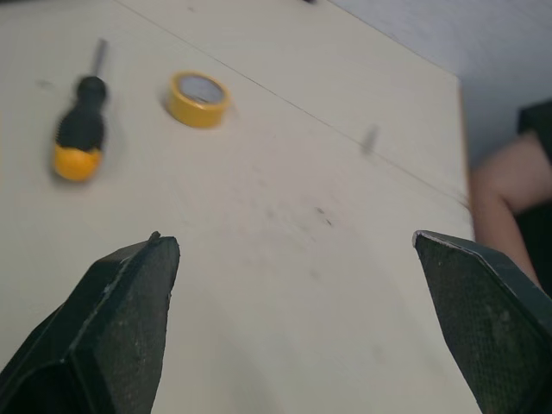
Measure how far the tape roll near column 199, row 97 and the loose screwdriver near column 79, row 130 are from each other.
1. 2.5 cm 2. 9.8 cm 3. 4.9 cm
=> 2
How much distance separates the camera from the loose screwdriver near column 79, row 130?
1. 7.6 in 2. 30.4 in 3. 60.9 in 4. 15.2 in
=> 1
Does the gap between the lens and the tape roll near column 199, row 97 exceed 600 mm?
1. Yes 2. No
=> 2
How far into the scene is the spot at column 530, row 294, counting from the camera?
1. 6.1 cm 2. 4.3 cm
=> 1
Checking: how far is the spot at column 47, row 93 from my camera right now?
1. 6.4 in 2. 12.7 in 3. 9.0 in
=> 3
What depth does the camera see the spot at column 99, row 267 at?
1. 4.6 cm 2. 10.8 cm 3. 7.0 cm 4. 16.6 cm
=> 3
